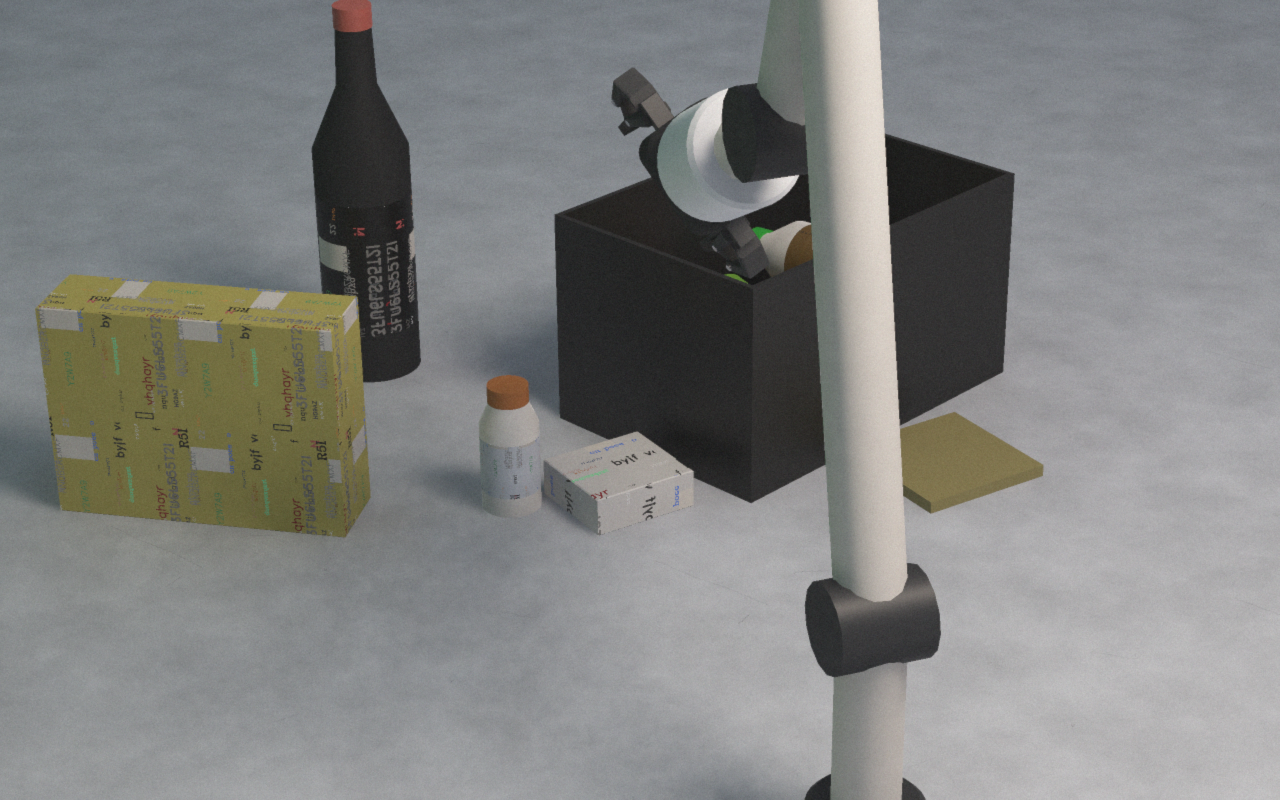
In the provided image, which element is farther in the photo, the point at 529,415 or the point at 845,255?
the point at 529,415

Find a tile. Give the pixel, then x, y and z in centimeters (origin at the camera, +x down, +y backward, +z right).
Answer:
(958, 463), at (4.7, -188.4, 23.5)

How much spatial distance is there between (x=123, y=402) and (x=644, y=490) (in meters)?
0.373

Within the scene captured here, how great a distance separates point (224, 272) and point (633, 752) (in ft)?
2.717

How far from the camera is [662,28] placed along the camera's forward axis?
9.295 ft

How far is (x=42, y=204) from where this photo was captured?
93.91 inches

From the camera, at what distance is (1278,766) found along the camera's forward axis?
1.548 meters

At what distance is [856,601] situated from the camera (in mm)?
1383

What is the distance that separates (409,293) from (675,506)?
322 millimetres

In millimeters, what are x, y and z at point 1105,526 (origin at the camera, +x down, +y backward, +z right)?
(90, -1815, 331)

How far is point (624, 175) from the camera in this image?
2436 millimetres

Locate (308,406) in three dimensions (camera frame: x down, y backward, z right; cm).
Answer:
(0.5, -177.0, -23.0)

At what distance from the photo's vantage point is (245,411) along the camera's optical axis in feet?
5.848

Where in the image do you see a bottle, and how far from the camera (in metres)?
(509, 449), 1.811 metres

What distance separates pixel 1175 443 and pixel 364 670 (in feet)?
2.165

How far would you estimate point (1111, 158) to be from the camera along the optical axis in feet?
8.077

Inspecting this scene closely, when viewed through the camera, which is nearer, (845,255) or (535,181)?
(845,255)

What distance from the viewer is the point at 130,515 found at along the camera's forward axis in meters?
1.842

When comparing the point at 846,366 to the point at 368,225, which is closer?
the point at 846,366
